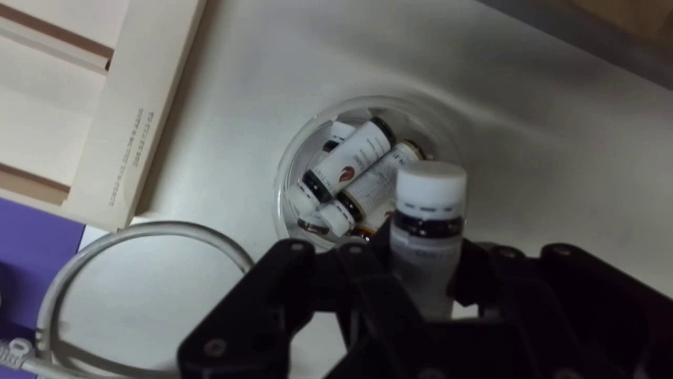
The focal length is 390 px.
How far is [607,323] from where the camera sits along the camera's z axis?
10.0 cm

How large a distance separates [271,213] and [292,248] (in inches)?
6.70

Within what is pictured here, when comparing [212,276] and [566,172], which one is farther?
[566,172]

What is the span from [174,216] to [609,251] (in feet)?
1.189

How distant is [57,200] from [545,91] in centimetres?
35.4

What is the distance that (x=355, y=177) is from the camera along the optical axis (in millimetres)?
246

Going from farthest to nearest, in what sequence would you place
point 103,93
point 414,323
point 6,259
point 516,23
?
1. point 516,23
2. point 6,259
3. point 103,93
4. point 414,323

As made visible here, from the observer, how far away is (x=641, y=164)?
1.083 ft

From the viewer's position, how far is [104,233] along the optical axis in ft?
0.875

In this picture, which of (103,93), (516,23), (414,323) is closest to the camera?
(414,323)

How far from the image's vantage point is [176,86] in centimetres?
24.2

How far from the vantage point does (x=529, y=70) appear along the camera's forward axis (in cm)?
30.1

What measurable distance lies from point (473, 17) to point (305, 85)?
0.446 ft

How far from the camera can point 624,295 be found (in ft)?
0.337

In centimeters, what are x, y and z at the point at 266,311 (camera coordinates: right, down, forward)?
(-1.8, 3.0, 9.5)

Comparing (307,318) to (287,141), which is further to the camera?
(287,141)

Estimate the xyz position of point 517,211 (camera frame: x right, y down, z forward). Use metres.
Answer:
(0.148, 0.017, 0.319)

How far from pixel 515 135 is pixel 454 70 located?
0.238 ft

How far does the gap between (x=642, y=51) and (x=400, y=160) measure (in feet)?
0.774

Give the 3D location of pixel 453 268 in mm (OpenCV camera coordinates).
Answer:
(37, 25, 124)

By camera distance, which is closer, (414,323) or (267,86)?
(414,323)

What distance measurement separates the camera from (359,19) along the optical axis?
0.275 metres

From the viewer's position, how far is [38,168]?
24.8 cm
